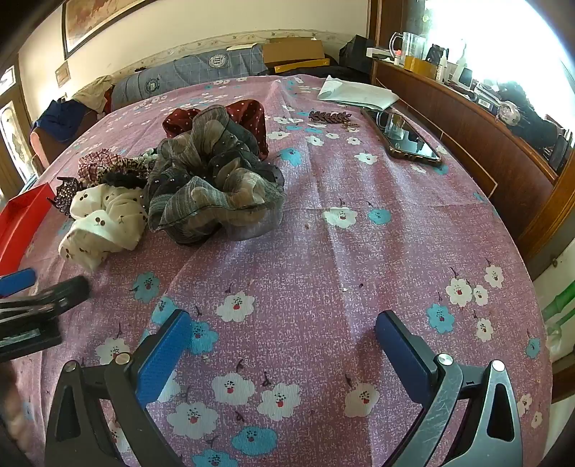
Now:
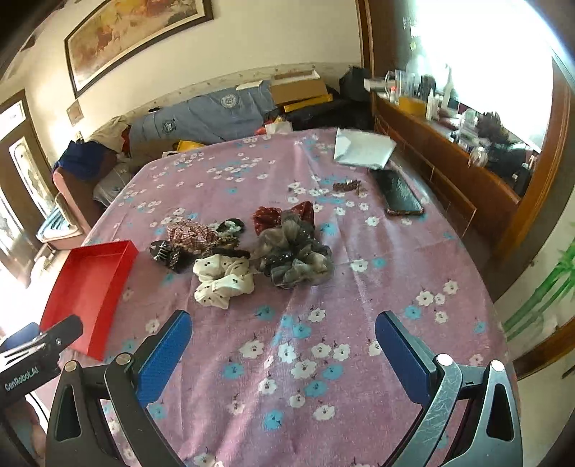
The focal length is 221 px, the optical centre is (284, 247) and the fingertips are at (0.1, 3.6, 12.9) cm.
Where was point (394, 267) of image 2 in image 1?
[404, 227]
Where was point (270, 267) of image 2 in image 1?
[152, 197]
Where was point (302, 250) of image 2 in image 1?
[222, 170]
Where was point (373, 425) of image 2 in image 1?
out of view
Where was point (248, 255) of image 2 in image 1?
[145, 184]
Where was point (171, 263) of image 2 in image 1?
[64, 205]
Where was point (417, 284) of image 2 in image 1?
[444, 264]
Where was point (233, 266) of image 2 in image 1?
[115, 201]
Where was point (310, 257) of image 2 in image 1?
[232, 180]
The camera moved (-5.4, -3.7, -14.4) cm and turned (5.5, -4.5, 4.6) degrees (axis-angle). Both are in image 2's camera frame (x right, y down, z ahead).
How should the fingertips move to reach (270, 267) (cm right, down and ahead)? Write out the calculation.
In image 1: (152, 197)
Lens distortion: too large to triangulate
Depth by eye ~ 27.1 cm
Right of the camera = (x - centre x) * depth / focal length = (270 - 284) * 27.1 / 221 = -1.7 cm
Down from the camera = (y - centre y) * depth / focal length = (267 - 247) * 27.1 / 221 = 2.5 cm
From the fingertips = (right, down, depth) - fingertips = (-1.7, 2.5, 27.1) - (0.1, 3.6, 12.9) = (-1.8, -1.1, 14.2) cm
Between the fingers? no
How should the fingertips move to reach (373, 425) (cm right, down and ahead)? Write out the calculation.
In image 1: out of view, so can't triangulate
Depth by eye ~ 15.7 cm
Right of the camera ~ 9.2 cm
Down from the camera ~ 18.3 cm
From the fingertips = (right, down, depth) - fingertips = (9.2, 18.3, 15.7) - (0.1, 3.6, 12.9) = (9.1, 14.7, 2.8) cm
Between the fingers? no
